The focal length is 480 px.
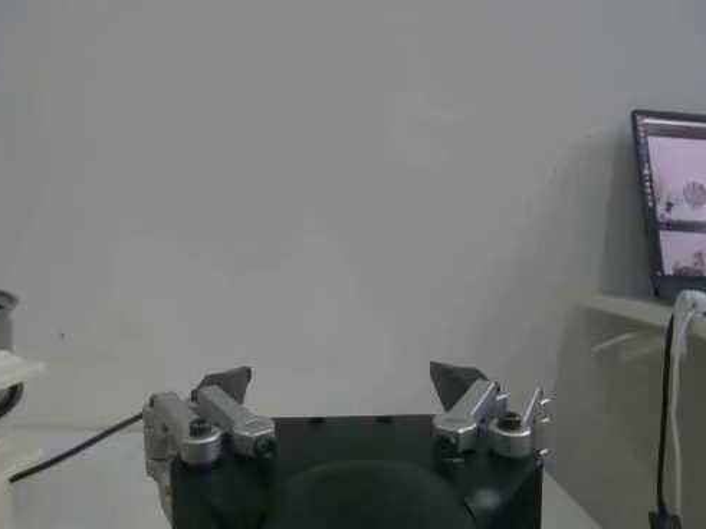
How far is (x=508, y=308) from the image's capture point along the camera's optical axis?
2.087 ft

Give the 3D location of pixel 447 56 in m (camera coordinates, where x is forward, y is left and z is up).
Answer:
(0.604, -0.118, 0.261)

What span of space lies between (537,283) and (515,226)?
82mm

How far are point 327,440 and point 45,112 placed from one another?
63.0 cm

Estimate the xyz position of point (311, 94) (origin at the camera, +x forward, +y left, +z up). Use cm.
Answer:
(59.7, 5.3, 21.4)

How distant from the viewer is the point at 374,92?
601 mm

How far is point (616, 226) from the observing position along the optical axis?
638 mm

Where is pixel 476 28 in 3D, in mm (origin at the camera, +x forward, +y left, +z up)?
(605, -154, 296)

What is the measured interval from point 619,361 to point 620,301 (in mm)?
94

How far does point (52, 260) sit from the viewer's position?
1.968ft

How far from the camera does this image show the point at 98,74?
0.58 metres

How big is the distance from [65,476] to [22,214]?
33.4 cm

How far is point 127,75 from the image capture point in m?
0.59

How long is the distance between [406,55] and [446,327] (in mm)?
351

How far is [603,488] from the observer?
66.2cm

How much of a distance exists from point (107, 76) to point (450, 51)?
43.5cm

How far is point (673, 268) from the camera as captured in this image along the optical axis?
1.871 ft

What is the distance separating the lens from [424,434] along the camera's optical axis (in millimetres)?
160
